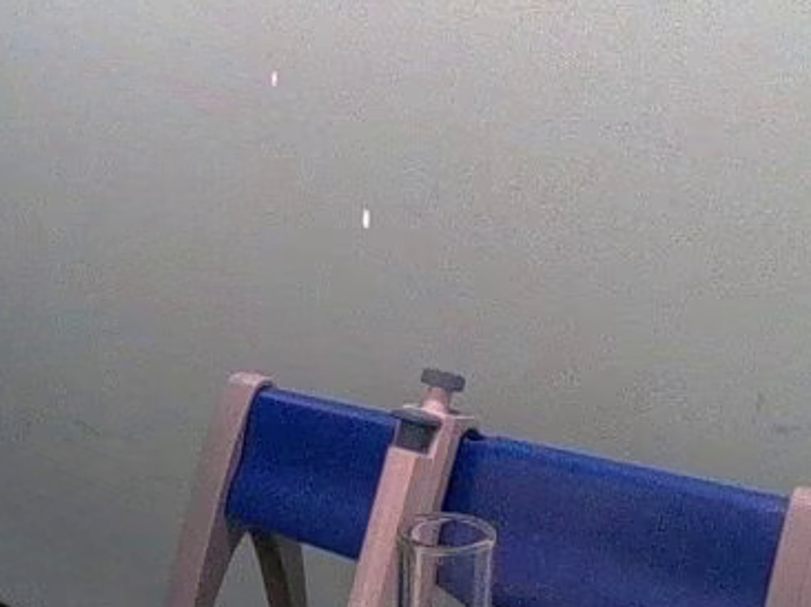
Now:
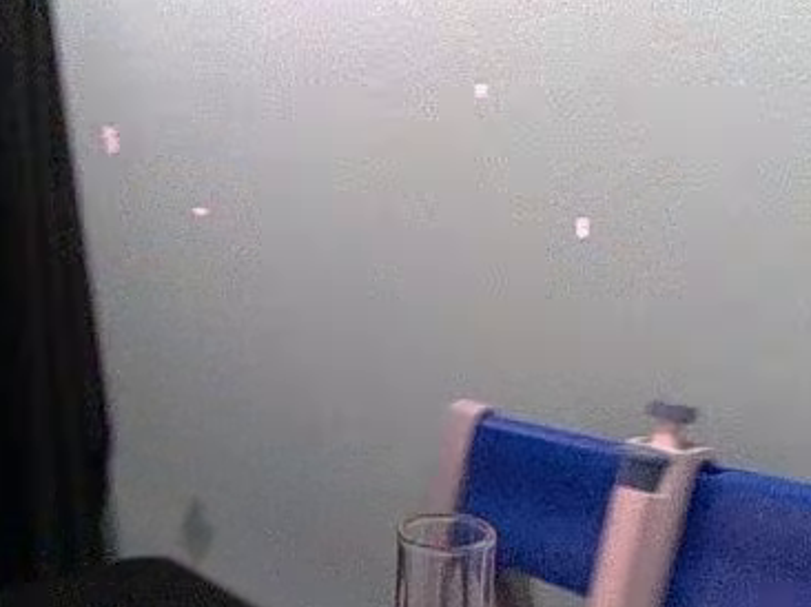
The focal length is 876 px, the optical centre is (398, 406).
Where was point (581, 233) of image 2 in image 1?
[362, 223]
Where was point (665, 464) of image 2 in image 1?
[437, 426]
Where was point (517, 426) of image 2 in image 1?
[295, 397]
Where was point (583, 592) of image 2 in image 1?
[355, 555]
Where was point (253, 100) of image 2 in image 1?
[29, 65]
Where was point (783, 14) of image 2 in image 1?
[549, 34]
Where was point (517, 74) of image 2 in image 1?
[306, 64]
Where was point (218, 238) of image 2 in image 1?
out of view
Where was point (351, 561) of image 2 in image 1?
[116, 552]
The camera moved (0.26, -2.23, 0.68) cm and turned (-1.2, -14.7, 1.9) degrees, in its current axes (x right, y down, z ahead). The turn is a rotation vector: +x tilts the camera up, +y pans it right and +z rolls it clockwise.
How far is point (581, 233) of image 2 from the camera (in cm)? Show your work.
In image 1: (362, 223)
Lens distortion: small
Without the rotation = (362, 223) rotated by (1.2, 14.7, -1.9) degrees = (583, 197)
Disparity in y = 197 - 233 = -36 px
Pixels from centre = 197 - 406 = -209 px
Depth = (focal length * move down - pixels from centre * move ahead) / disparity = (876 * (-2.23) - (-209) * 0.68) / (-36) = (-1953.48 - (-142.12)) / (-36) = -1811.36 / (-36) = 50.3 cm
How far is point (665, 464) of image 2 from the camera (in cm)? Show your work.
In image 1: (437, 426)
Lens distortion: small
Without the rotation = (437, 426) rotated by (1.2, 14.7, -1.9) degrees = (670, 403)
Disparity in y = 403 - 464 = -61 px
Pixels from centre = 403 - 406 = -3 px
Depth = (focal length * move down - pixels from centre * move ahead) / disparity = (876 * (-2.23) - (-3) * 0.68) / (-61) = (-1953.48 - (-2.04)) / (-61) = -1951.44 / (-61) = 32.0 cm
